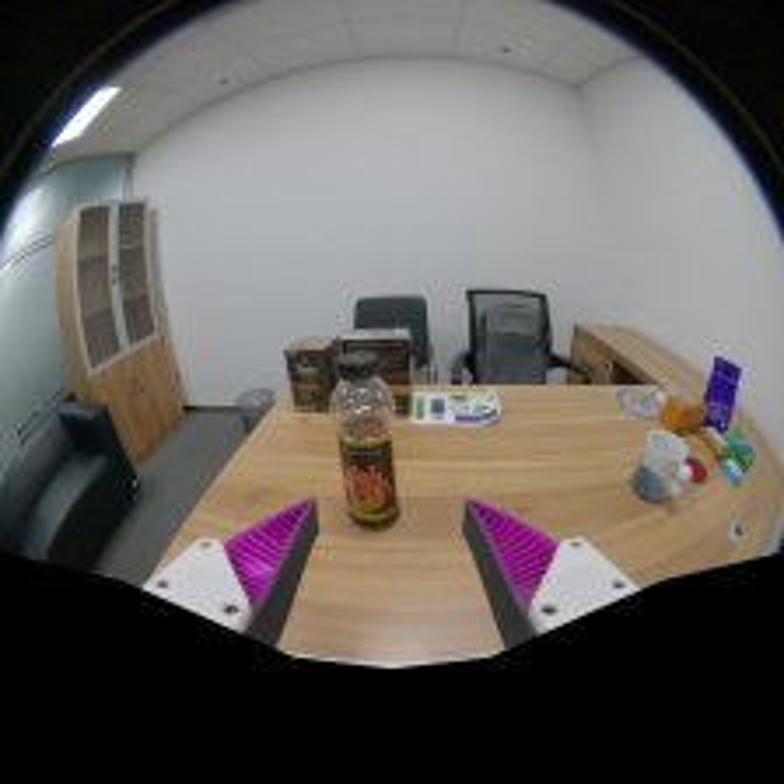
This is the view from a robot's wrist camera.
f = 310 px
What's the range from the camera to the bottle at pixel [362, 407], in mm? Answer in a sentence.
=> The range from the camera to the bottle at pixel [362, 407] is 309 millimeters.
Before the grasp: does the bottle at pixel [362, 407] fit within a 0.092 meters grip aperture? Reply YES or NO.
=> YES
